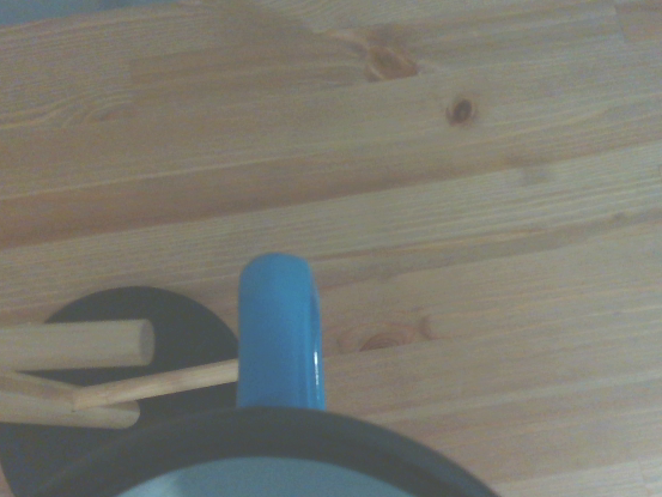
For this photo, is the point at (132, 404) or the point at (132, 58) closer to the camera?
the point at (132, 404)

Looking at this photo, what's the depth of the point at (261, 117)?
about 50.2 cm

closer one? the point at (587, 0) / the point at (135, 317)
the point at (135, 317)

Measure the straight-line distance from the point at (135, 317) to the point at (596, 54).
about 36.1 cm

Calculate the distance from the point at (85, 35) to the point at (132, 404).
about 26.5 cm

